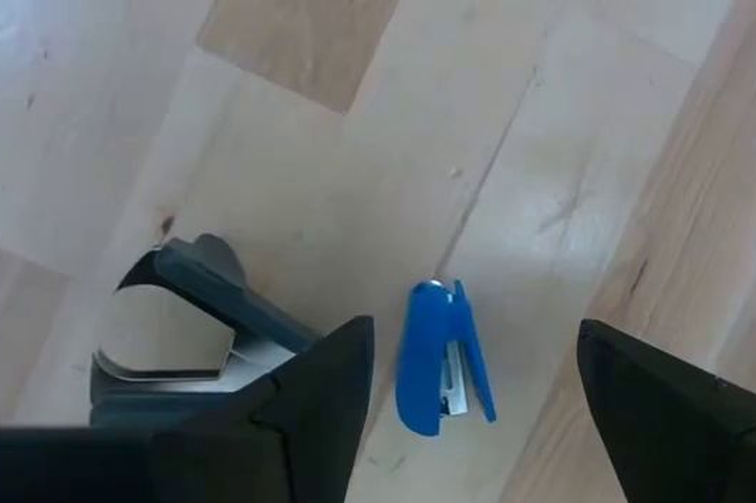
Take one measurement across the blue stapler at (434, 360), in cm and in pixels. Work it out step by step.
Physical size ≈ 3.6 cm
Opposite edges: (417, 286), (447, 415)
Size in the image = √((447 - 417)² + (415 - 286)²) = 132 px
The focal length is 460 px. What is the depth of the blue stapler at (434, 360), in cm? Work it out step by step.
Depth = focal length · physical size / size in the image = 460 · 3.6 / 132 = 12.5 cm
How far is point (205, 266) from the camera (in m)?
0.11
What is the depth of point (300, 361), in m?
0.08
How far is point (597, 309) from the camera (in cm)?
13.7
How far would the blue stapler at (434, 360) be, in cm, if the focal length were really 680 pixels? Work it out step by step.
Depth = focal length · physical size / size in the image = 680 · 3.6 / 132 = 18.5 cm
